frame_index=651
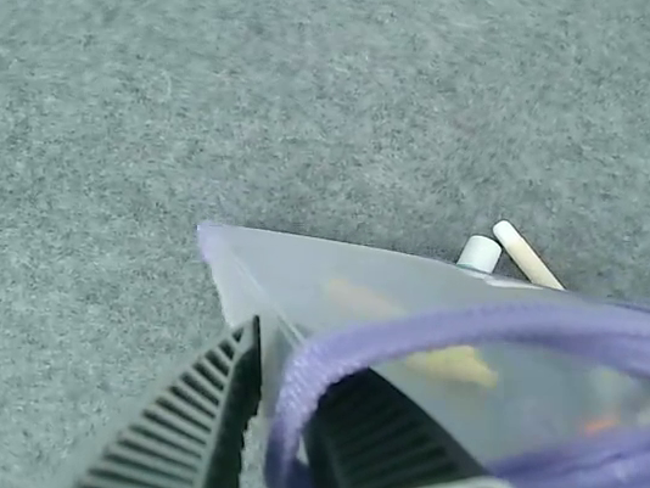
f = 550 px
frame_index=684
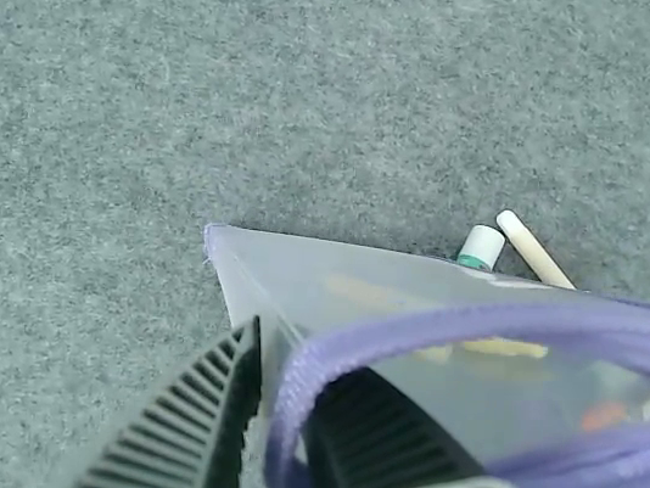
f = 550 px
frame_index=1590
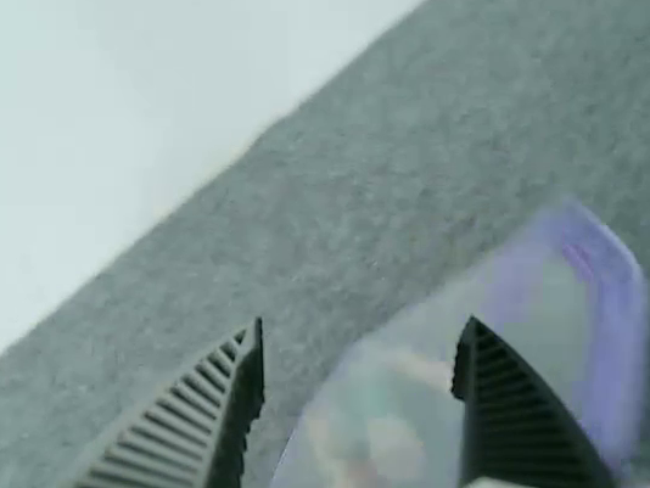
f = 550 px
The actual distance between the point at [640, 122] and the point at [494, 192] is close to twelve centimetres.
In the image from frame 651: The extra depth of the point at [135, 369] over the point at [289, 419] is nineteen centimetres.
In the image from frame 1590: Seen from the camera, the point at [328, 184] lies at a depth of forty-eight centimetres.
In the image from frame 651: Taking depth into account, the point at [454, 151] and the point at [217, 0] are eighteen centimetres apart.
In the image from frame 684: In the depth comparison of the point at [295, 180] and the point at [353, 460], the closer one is the point at [353, 460].
